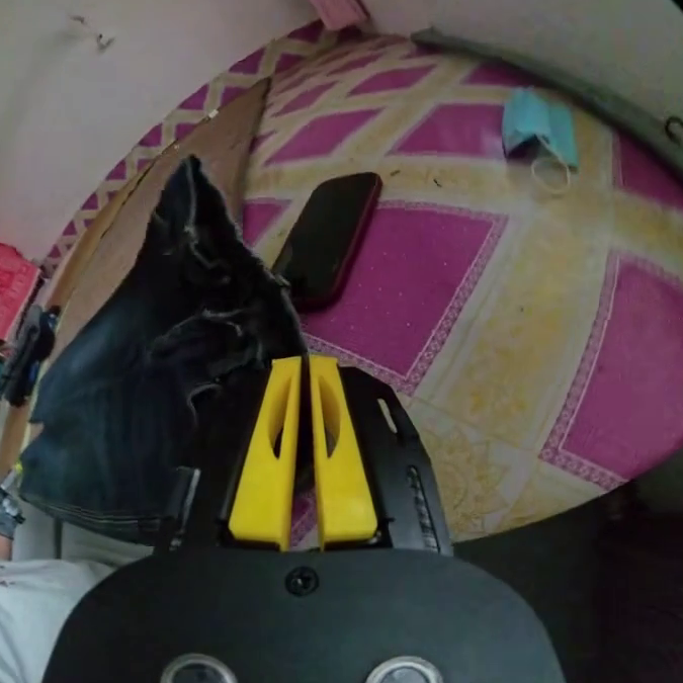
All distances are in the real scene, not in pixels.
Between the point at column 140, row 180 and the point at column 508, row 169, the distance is 2.21 m.
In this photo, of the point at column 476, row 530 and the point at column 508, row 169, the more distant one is the point at column 508, row 169.
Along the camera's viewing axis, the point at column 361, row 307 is 0.27 m out.
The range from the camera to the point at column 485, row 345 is 0.21 m.
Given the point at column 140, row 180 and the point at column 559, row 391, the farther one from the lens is the point at column 140, row 180.
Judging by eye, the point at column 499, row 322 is 0.22 m from the camera.
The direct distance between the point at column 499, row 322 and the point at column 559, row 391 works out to 0.07 m.
